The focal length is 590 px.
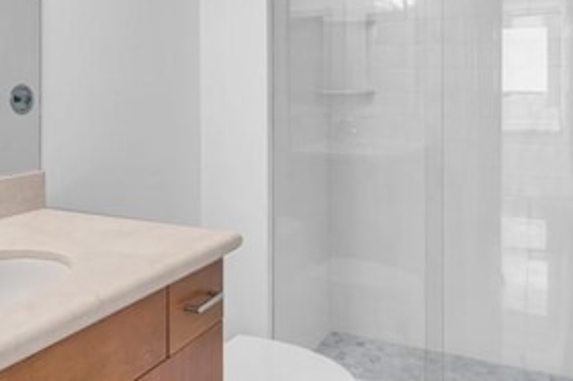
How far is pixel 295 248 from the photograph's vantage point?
269 cm

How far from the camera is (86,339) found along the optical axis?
3.07ft

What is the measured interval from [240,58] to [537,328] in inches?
66.3

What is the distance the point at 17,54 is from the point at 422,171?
182cm

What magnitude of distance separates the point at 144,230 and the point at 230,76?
1.16m

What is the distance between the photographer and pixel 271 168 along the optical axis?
2413mm

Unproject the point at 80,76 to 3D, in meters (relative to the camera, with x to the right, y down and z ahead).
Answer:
(-0.64, -0.35, 1.75)

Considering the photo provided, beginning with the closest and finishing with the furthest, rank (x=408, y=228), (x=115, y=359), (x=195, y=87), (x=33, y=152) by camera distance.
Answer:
(x=115, y=359) → (x=33, y=152) → (x=195, y=87) → (x=408, y=228)

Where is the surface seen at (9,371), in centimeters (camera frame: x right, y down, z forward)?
(-37, 24, 79)

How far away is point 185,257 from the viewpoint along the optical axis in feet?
3.86

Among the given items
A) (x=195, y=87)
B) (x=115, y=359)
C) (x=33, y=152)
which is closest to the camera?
(x=115, y=359)

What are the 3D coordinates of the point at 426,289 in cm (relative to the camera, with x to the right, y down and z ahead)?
(58, 40, 277)

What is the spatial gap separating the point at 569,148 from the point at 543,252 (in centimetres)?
46

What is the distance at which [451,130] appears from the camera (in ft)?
8.77

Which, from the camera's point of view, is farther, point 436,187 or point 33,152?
point 436,187

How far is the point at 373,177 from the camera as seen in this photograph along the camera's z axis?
2.85 meters

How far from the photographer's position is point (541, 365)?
276 cm

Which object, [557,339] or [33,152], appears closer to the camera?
[33,152]

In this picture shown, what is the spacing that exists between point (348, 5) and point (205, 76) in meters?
0.74

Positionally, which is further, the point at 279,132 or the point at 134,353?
the point at 279,132

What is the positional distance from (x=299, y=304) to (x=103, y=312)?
1866mm

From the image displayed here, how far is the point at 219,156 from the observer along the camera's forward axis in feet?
8.01

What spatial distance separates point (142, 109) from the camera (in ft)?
6.75
